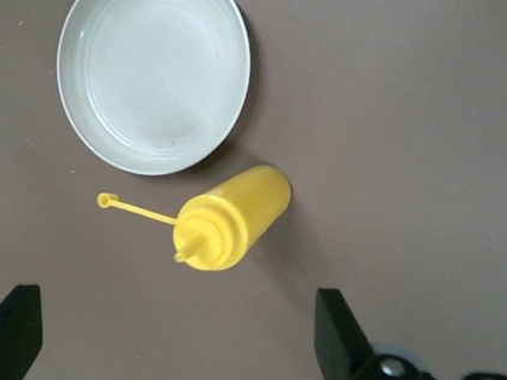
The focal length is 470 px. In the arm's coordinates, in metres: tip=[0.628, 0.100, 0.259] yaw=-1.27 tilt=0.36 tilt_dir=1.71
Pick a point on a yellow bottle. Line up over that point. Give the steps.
Yellow bottle: pixel (219, 223)
Where the gripper would land: (300, 179)
Error right in the image ≈ -0.024 m
Error up in the image ≈ -0.003 m
Image right, in the arm's axes = (cos(yaw), sin(yaw)) = (cos(-1.27), sin(-1.27)) = (0.296, -0.955)
Image up, in the arm's axes = (-sin(yaw), cos(yaw)) = (0.955, 0.296)
Move = error right × image right + error up × image up = -0.024 × (0.296, -0.955) + (-0.003) × (0.955, 0.296) = (-0.010, 0.022) m
Target = tip + move = (0.628, 0.100) + (-0.010, 0.022) = (0.618, 0.122) m
Distance to move = √((-0.010)² + 0.022²) = 0.024 m
Lined up to begin with (within 0.02 m)? 0.024 ≥ 0.02, so no
